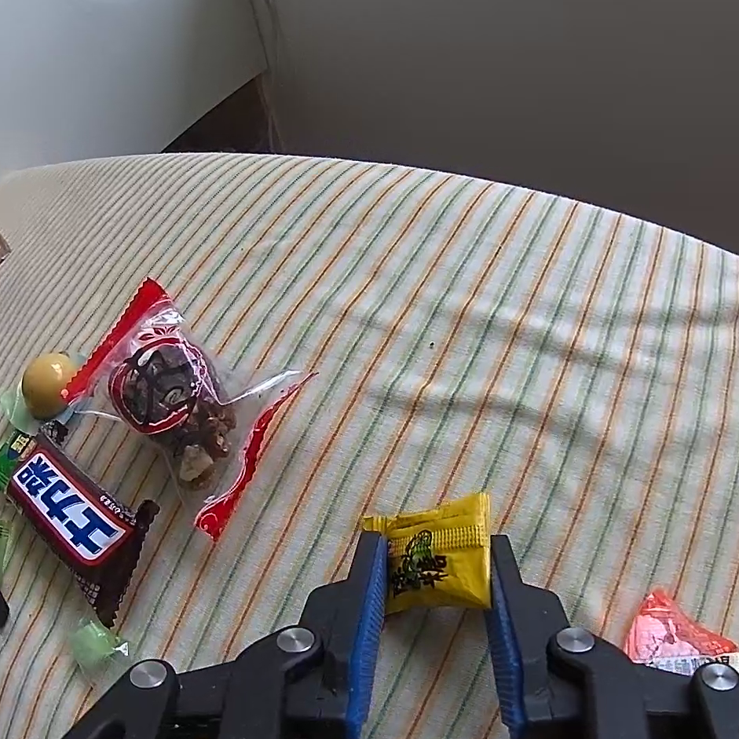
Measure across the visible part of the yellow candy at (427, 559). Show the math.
Actual span ≈ 2.4 cm
Opposite edges: (425, 511), (429, 606)
Span in pixels = sqrt((429 - 425)^2 + (606 - 511)^2) = 95 px
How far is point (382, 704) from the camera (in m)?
0.11
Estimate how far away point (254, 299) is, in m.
0.17
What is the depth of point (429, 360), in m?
0.15
